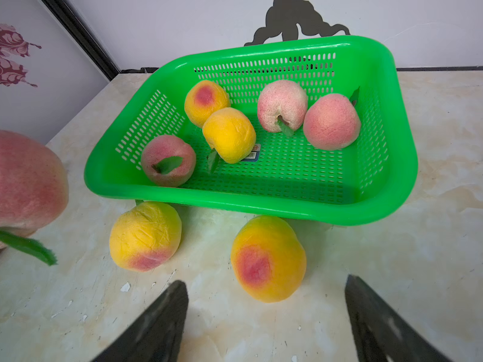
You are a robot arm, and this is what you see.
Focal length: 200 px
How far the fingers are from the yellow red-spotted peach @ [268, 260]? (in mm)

89

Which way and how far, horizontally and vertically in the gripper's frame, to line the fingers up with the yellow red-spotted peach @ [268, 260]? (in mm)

1 to the right / 57 down

